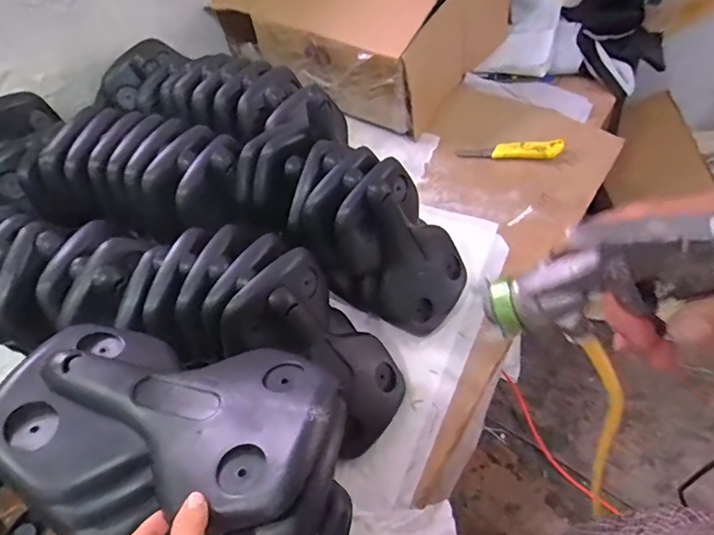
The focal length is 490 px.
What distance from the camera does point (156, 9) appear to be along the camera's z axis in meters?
1.008

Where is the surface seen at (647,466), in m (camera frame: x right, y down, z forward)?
(0.778, 0.533, 1.300)

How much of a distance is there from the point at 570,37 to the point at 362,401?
3.298 feet

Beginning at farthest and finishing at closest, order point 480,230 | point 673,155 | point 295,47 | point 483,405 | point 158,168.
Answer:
1. point 673,155
2. point 295,47
3. point 480,230
4. point 483,405
5. point 158,168

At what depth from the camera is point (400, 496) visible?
0.643 meters

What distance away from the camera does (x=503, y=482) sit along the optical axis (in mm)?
1311

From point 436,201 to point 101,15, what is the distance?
2.341 feet

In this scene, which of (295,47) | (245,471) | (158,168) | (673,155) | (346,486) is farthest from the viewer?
(673,155)

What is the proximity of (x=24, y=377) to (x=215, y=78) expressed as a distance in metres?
0.562

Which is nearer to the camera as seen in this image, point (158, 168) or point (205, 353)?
point (205, 353)

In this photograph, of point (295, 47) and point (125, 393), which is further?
point (295, 47)

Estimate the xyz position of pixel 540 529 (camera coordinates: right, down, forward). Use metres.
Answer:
(0.468, 0.670, 1.239)

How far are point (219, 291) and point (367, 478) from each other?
1.028 feet

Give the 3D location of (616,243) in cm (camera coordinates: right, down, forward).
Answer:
(10.3, -1.0, 19.5)

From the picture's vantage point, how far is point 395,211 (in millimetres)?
662

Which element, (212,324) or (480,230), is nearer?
(212,324)

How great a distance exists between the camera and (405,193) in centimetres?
71.6

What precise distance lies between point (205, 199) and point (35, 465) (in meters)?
0.405

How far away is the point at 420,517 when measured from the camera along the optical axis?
636 millimetres

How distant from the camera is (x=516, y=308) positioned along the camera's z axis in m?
0.242

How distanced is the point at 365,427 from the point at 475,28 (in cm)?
96.5

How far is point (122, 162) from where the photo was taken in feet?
2.309

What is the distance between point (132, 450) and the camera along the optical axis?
40.4 centimetres
